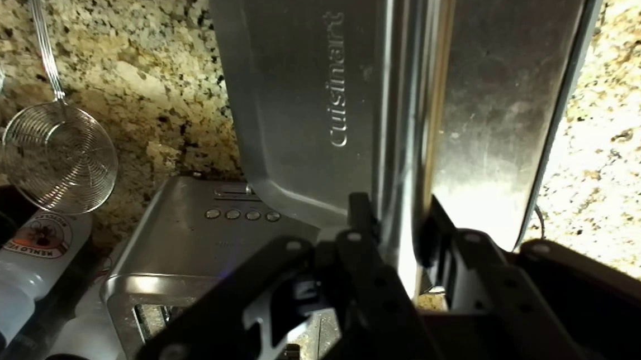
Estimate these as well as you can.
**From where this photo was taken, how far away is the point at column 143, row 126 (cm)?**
51.5 cm

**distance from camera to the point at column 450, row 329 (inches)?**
3.6 in

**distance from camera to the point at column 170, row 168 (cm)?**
54.9 cm

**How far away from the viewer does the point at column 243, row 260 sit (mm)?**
417 mm

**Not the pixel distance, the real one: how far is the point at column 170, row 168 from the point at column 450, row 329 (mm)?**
516 mm

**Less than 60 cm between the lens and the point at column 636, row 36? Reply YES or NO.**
YES

